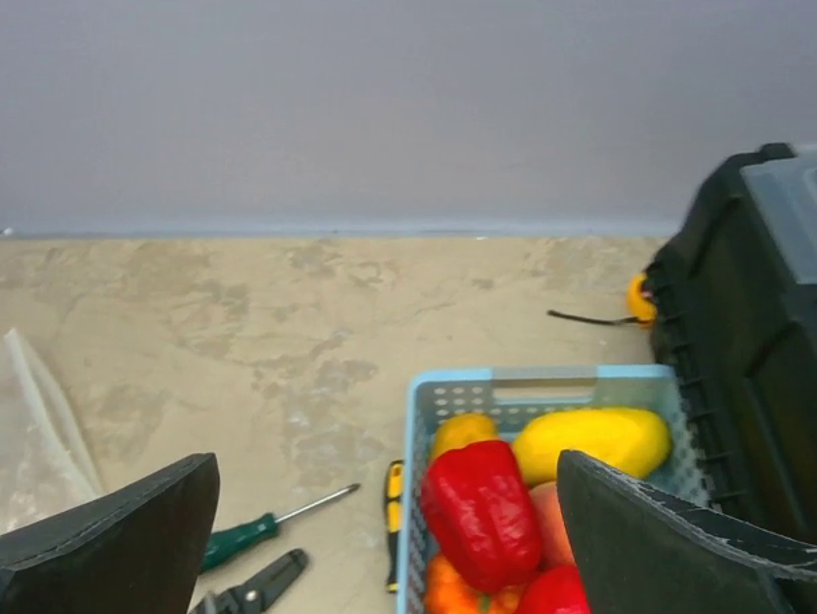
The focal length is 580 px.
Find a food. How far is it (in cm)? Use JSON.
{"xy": [478, 510], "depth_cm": 35.7}
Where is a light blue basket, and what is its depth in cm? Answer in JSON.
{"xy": [446, 392], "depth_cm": 46.6}
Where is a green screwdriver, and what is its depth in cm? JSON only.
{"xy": [237, 539], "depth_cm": 46.3}
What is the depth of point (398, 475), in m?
0.471
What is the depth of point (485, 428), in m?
0.462
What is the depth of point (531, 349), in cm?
56.1
